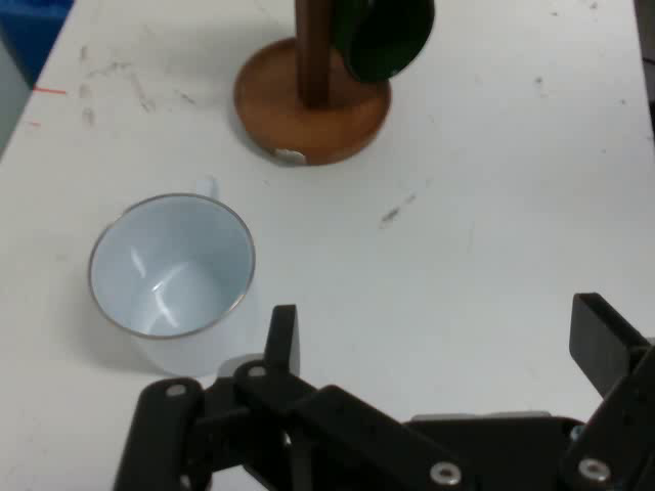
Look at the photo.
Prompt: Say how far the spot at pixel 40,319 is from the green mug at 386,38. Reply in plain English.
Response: Taking depth into account, the spot at pixel 40,319 and the green mug at 386,38 are 36.0 centimetres apart.

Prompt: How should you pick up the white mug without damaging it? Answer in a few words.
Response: Grip its rim or handle gently

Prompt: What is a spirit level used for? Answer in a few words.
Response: Checking that surfaces are level

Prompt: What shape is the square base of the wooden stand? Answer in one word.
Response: Round

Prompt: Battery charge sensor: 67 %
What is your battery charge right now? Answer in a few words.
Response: It is at 67 %

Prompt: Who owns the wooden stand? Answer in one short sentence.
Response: I can't tell who owns it from a photo.

